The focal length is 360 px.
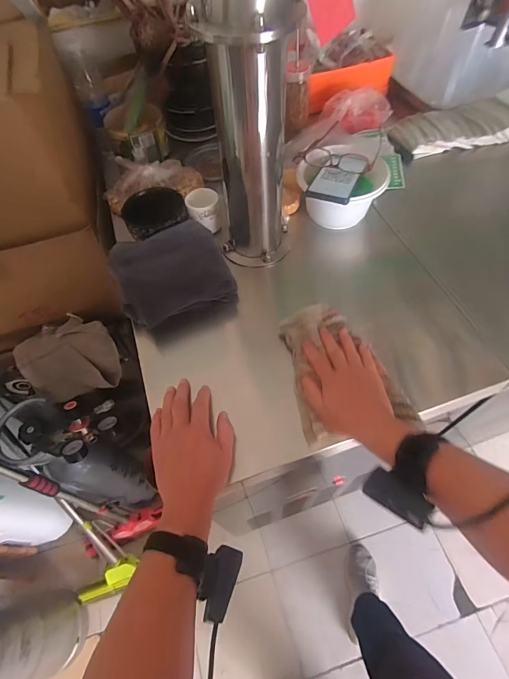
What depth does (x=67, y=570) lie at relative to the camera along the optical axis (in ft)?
3.898

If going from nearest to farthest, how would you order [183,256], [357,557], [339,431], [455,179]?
[339,431]
[183,256]
[357,557]
[455,179]

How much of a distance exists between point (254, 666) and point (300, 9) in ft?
4.784

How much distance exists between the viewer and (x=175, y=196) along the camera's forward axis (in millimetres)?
680

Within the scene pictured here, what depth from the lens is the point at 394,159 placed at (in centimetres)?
74.8

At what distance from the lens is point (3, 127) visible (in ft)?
1.769

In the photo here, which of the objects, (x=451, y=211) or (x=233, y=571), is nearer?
(x=233, y=571)

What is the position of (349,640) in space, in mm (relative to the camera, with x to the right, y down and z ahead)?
(281, 889, 1054)

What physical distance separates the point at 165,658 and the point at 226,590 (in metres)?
0.091

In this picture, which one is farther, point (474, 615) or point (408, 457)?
point (474, 615)

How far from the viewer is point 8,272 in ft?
2.517

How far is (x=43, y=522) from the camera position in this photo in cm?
119.1

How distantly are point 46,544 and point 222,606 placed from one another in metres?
1.125

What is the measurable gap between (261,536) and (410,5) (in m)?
1.589

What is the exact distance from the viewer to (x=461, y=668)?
40.42 inches

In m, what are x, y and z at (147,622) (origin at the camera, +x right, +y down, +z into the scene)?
(-0.092, 0.244, 0.305)

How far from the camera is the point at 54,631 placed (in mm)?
932

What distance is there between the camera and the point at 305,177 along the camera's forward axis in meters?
0.674

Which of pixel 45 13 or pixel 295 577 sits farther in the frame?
pixel 295 577

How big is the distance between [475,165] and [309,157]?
908 millimetres

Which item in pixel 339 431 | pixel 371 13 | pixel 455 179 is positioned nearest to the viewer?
pixel 339 431

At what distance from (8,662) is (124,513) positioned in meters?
0.412

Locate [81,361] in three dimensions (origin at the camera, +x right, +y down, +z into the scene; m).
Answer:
(-0.400, 0.050, 0.823)
